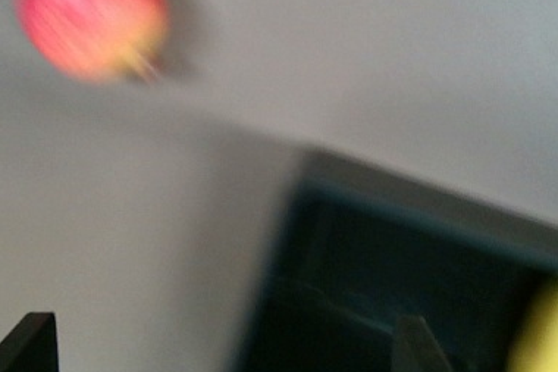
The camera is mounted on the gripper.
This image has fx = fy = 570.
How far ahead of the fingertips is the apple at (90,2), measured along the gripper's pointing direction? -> About 13.6 cm along the axis.
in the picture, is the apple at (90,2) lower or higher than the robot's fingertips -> In the picture, the apple at (90,2) appears higher than the robot's fingertips.
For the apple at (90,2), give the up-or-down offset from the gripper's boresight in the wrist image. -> 11.6 cm up in the tool frame.
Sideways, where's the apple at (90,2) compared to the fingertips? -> About 7.7 cm left.
